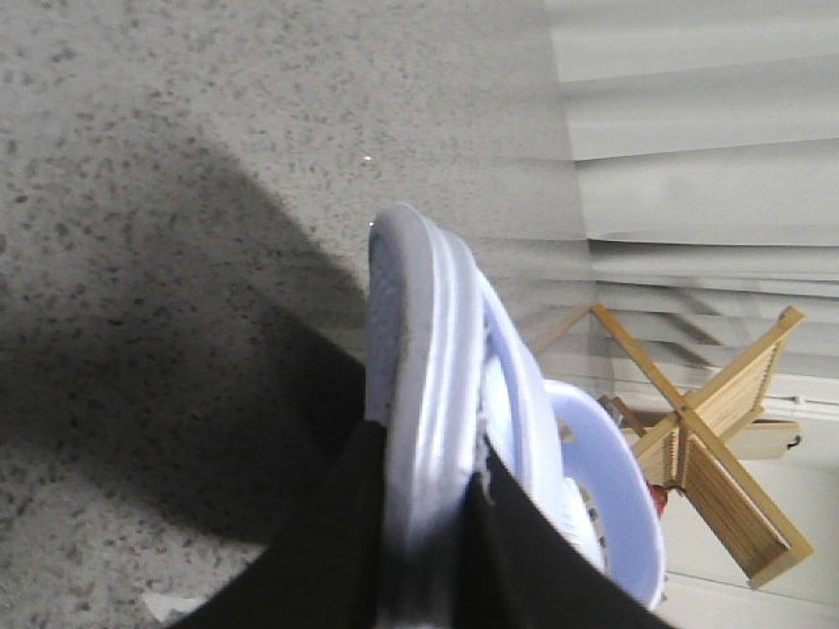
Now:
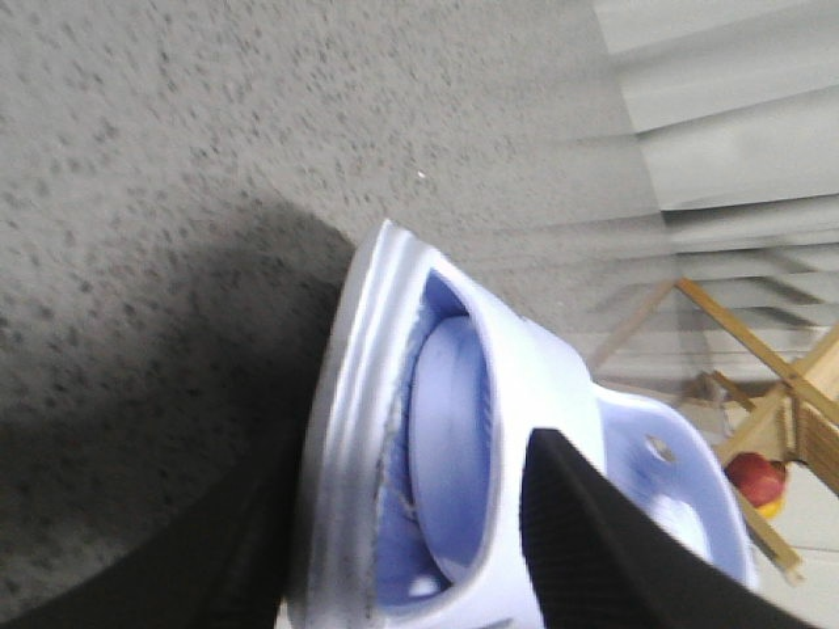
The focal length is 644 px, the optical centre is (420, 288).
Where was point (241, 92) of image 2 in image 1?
[203, 43]
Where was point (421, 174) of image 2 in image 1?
[367, 158]
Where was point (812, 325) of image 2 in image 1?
[708, 365]
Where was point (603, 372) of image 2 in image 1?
hidden
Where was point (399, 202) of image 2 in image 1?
[342, 179]
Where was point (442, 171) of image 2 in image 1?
[387, 158]
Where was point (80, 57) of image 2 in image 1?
out of view
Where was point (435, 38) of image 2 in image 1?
[398, 31]
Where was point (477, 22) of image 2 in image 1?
[440, 24]
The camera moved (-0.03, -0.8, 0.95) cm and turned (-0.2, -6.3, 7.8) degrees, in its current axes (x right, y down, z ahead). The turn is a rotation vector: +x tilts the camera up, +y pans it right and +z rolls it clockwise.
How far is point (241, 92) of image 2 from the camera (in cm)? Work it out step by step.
In image 1: (203, 43)
Lens distortion: small
Corrected for the turn = (203, 43) rotated by (0.2, 6.3, -7.8) degrees = (249, 74)
Shift in y = 74 − 92 = -18 px
Pixels from centre = 74 − 288 = -214 px
Depth = (focal length × move down − pixels from centre × move ahead) ÷ shift = (644 × (-0.8) − (-214) × 0.95) ÷ (-18) = (-515.2 − (-203.3)) ÷ (-18) = -311.9 ÷ (-18) = 17.3 cm
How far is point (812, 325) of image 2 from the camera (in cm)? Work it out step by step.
In image 1: (708, 365)
Lens distortion: small
Corrected for the turn = (708, 365) rotated by (0.2, 6.3, -7.8) degrees = (806, 320)
Shift in x = 806 − 812 = -6 px, too small to triangulate
Depth by eye ≈ 115.0 cm
